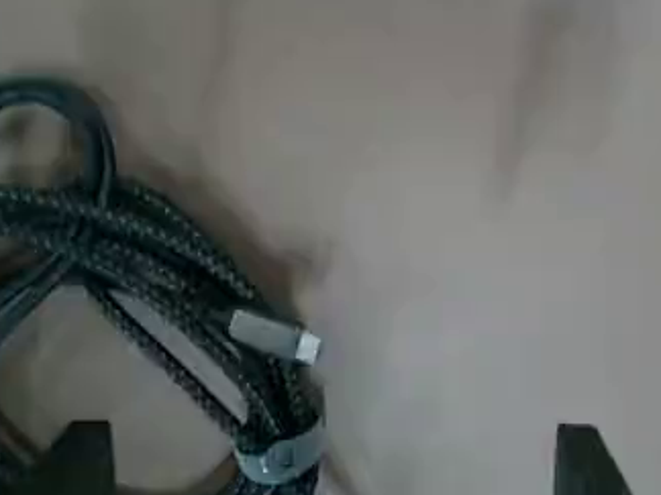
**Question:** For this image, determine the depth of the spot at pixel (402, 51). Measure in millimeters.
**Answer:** 218 millimeters from the camera.

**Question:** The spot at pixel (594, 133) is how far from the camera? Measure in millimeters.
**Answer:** It's 217 millimeters away.

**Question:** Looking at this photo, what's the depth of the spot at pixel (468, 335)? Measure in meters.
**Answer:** Estimated at 0.239 meters.

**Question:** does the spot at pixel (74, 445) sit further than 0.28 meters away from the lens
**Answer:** no

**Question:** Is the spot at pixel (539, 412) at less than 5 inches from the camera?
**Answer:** no

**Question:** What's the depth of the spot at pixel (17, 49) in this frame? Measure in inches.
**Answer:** I'd say 9.0 inches.

